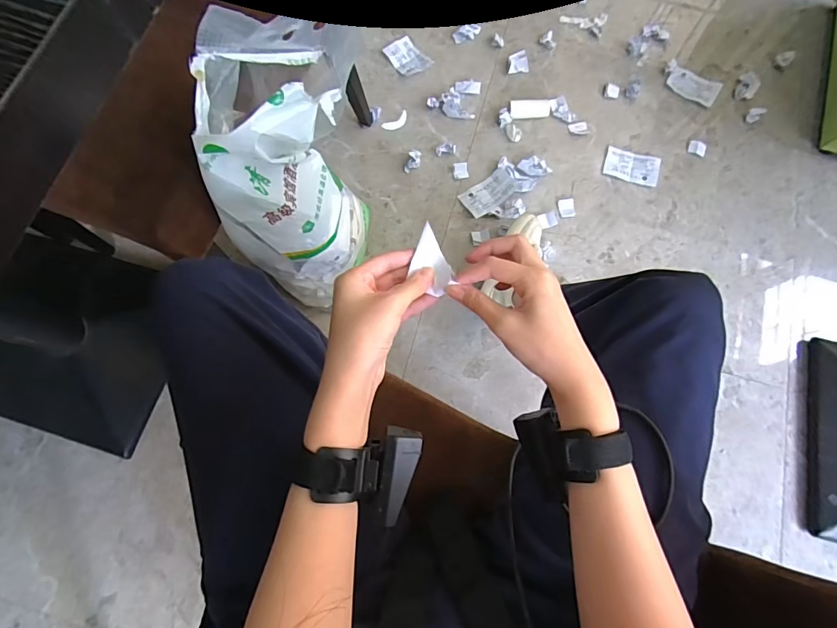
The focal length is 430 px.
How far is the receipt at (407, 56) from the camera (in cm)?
113.0
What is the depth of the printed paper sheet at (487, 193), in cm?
101.2
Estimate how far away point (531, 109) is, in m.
1.07
